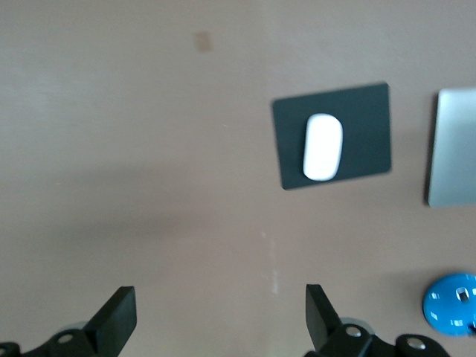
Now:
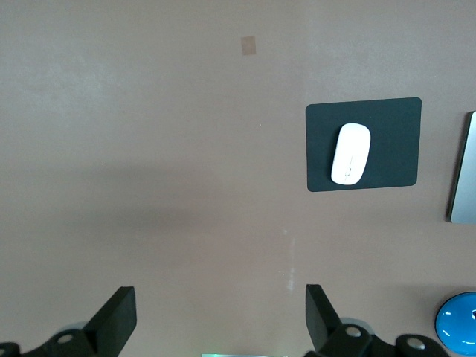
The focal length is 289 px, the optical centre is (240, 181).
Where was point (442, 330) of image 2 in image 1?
[430, 314]
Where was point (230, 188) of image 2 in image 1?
[201, 195]
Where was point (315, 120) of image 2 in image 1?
[282, 115]
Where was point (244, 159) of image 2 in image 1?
[212, 163]
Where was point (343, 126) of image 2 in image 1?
[311, 118]
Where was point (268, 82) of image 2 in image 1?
[229, 80]
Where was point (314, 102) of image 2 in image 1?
[279, 96]
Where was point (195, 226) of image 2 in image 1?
[169, 239]
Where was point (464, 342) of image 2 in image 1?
[452, 323]
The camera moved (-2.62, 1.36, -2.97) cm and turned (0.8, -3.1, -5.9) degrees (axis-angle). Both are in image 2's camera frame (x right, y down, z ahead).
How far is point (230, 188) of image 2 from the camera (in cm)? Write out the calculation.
Same point in image 1: (201, 195)
Lens distortion: small
Corrected for the turn = (201, 195) rotated by (-0.8, 3.1, 5.9) degrees = (215, 196)
Disparity in x = 215 - 230 = -15 px
Pixels from centre = 215 - 240 = -25 px
Depth = (focal length * move right - pixels from centre * move ahead) / disparity = (289 * (-2.62) - (-25) * (-2.97)) / (-15) = (-757.18 - 74.25) / (-15) = -831.43 / (-15) = 55.4 cm
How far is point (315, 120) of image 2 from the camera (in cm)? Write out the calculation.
Same point in image 1: (282, 115)
Lens distortion: small
Corrected for the turn = (282, 115) rotated by (-0.8, 3.1, 5.9) degrees = (304, 124)
Disparity in x = 304 - 315 = -11 px
Pixels from centre = 304 - 240 = 64 px
Depth = (focal length * move right - pixels from centre * move ahead) / disparity = (289 * (-2.62) - 64 * (-2.97)) / (-11) = (-757.18 - (-190.08)) / (-11) = -567.1 / (-11) = 51.6 cm
